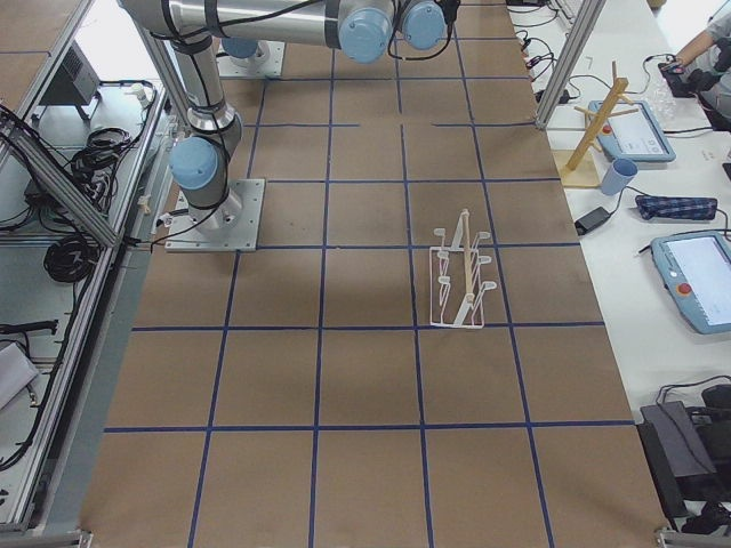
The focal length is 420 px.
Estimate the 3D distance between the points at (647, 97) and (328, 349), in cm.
152.7
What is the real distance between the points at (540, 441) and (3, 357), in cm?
192.6
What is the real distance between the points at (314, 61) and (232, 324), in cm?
106.8
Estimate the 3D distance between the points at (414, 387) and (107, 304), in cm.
166.0
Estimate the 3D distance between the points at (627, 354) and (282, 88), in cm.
137.4
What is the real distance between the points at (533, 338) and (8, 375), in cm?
189.6
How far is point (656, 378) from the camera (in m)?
1.070
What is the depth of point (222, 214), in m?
1.162
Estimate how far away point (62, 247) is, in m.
1.928
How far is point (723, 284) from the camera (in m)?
1.168
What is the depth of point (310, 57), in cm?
160.4
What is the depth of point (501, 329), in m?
1.057
